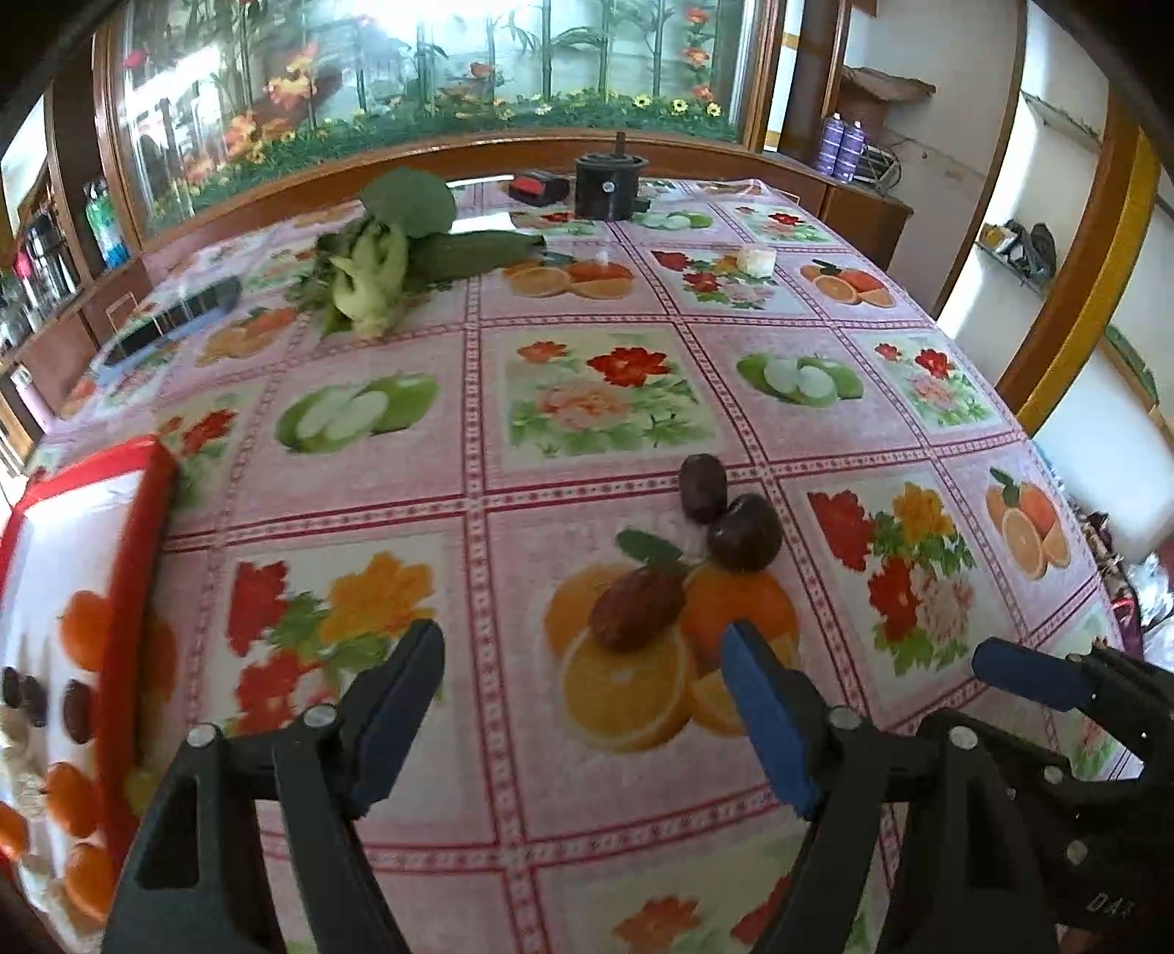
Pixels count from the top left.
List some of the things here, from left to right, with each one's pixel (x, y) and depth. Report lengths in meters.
orange fruit: [541, 281]; 0.272 m
orange fruit: [566, 615]; 0.145 m
orange fruit: [588, 270]; 0.285 m
orange fruit: [615, 288]; 0.269 m
orange fruit: [636, 700]; 0.129 m
brown date fruit: [644, 602]; 0.133 m
brown date fruit: [702, 478]; 0.161 m
orange fruit: [712, 706]; 0.129 m
orange fruit: [716, 598]; 0.151 m
brown date fruit: [747, 538]; 0.145 m
orange fruit: [833, 288]; 0.299 m

